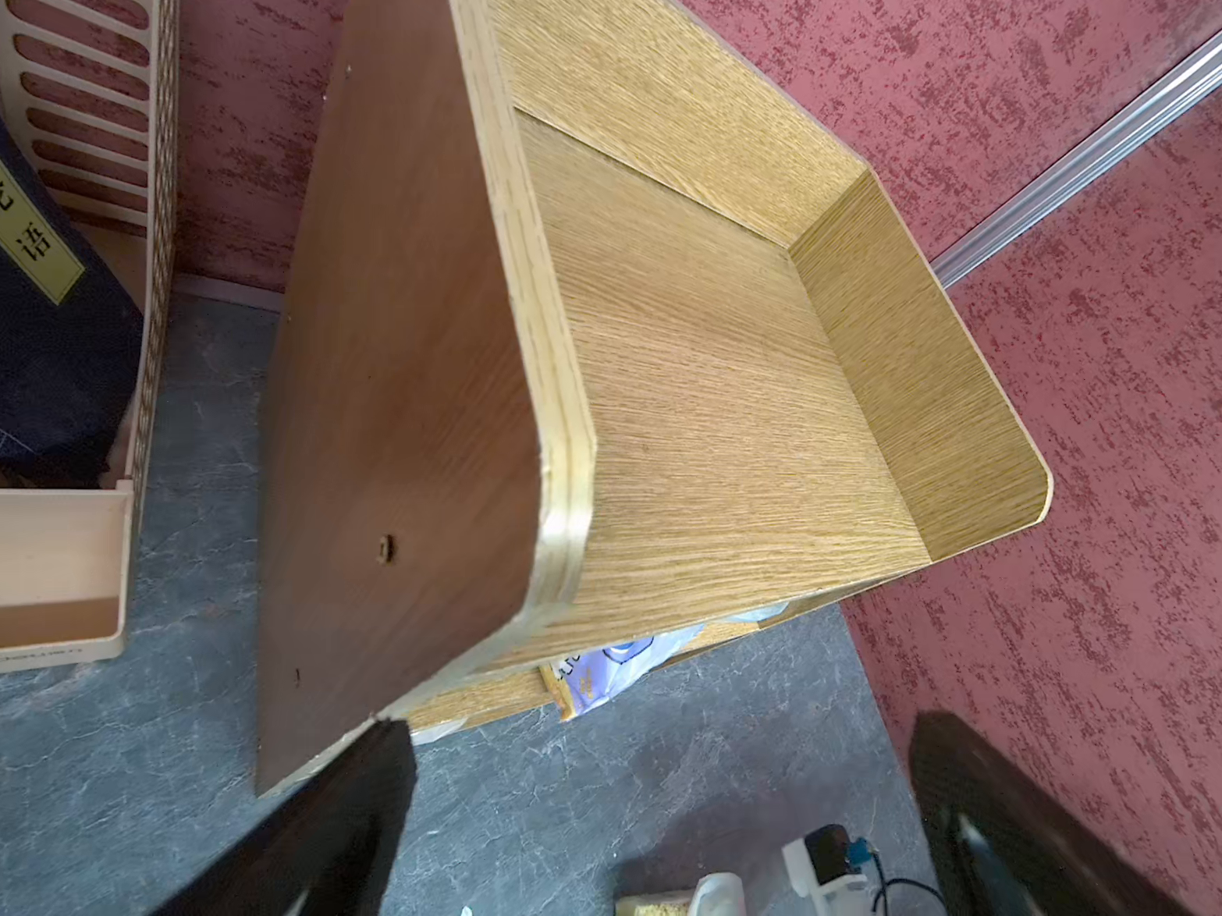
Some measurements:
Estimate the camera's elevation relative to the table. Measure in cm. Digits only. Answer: 46.5
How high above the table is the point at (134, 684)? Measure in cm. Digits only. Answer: 0.0
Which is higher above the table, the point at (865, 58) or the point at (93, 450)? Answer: point at (865, 58)
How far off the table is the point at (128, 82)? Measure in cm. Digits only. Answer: 14.0
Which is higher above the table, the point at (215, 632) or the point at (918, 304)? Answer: point at (918, 304)
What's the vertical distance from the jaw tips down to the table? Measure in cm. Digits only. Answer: 38.0
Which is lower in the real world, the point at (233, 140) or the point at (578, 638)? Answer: point at (233, 140)
